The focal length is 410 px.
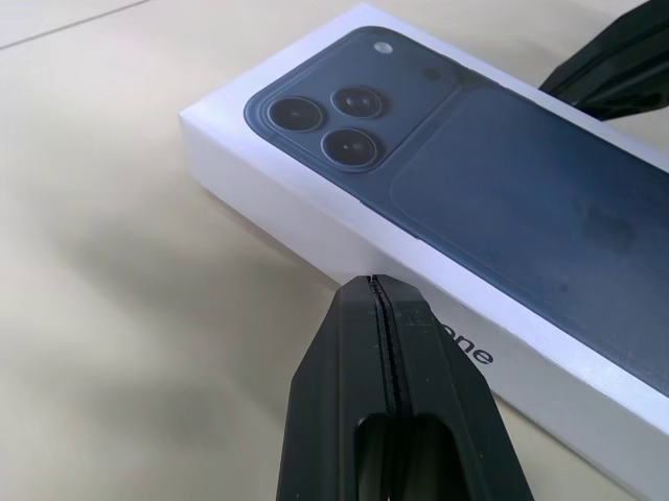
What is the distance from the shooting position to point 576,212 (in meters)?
0.11

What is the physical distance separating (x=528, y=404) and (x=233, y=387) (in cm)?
7.9

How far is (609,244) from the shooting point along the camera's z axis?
108 millimetres

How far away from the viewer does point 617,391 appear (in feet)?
0.28

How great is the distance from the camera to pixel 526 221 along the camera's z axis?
0.353ft

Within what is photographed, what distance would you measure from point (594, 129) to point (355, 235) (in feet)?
0.32

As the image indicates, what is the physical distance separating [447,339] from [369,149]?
6.2cm

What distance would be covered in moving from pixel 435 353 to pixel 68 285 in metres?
0.12

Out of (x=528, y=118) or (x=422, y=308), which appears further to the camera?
(x=528, y=118)

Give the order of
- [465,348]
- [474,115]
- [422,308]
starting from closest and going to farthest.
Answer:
[422,308], [465,348], [474,115]

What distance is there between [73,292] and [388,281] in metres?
0.10

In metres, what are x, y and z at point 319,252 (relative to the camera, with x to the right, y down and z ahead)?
(-0.004, 0.000, 0.113)

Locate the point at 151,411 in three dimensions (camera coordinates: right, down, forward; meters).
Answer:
(-0.050, 0.044, 0.110)

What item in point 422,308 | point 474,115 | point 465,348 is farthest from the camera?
point 474,115

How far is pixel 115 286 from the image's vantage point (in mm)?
127

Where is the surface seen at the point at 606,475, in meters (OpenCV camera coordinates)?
(0.070, 0.058, 0.106)

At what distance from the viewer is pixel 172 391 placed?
11.4 centimetres

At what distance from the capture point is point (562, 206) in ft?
0.37

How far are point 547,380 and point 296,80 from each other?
10.7 centimetres

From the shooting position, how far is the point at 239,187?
116 mm

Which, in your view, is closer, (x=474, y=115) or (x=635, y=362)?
(x=635, y=362)

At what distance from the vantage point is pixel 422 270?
0.09m

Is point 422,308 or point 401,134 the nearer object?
point 422,308
